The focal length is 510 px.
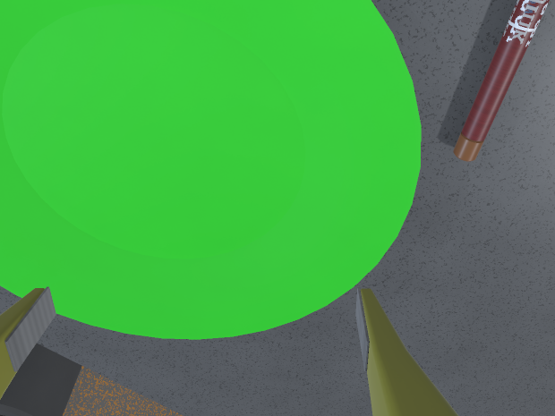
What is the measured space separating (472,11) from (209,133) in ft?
0.44

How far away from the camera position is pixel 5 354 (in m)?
0.14

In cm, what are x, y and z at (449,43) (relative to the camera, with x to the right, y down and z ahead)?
(7.8, -7.4, 22.6)

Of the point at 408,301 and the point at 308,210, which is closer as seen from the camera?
the point at 308,210

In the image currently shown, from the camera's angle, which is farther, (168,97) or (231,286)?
(231,286)

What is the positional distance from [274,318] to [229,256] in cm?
4.9

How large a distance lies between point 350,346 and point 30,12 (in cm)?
28.4

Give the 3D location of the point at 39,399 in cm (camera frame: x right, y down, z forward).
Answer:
(-19.3, 15.6, 42.7)

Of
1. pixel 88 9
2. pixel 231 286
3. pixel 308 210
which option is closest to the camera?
pixel 88 9

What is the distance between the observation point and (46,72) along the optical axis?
24.2 cm

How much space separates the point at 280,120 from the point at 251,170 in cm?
3.4

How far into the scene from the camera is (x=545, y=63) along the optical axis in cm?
22.9

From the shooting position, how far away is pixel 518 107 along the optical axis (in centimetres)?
24.4

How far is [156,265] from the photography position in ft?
1.04

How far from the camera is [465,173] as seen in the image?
0.884 feet

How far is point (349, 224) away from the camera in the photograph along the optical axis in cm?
27.7

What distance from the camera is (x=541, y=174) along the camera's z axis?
26.8 centimetres
